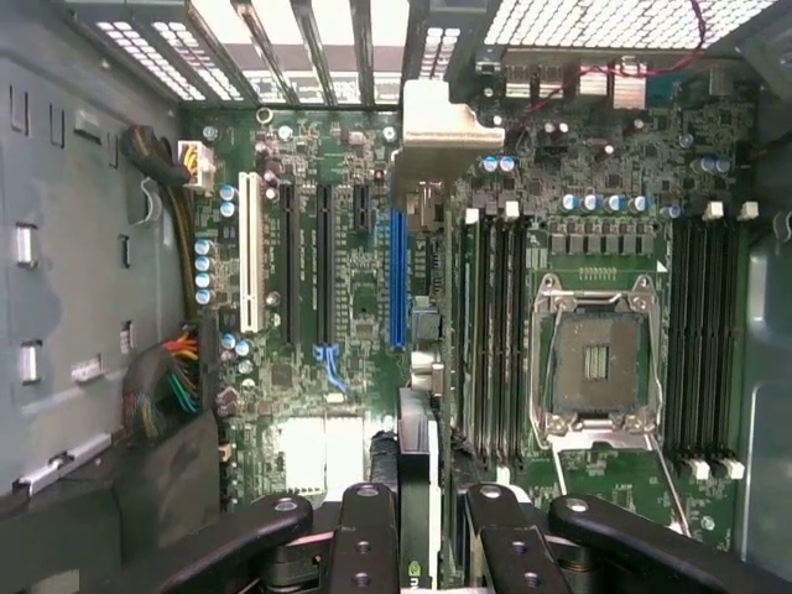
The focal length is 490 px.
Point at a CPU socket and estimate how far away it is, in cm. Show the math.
Location: (595, 339)
Edges: (595, 290), (595, 442)
Size in the image = 442 - 290 = 152 px
Physical size ≈ 8.7 cm
Depth = focal length × physical size / size in the image = 490 × 8.7 / 152 = 28.0 cm
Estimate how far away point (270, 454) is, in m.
0.282
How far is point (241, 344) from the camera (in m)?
0.270
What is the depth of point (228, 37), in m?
0.191
